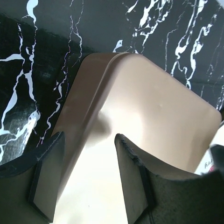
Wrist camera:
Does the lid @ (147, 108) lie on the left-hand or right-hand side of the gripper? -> Right for the lid @ (147, 108).
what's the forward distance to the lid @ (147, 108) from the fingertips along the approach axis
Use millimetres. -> Around 35 millimetres to go.
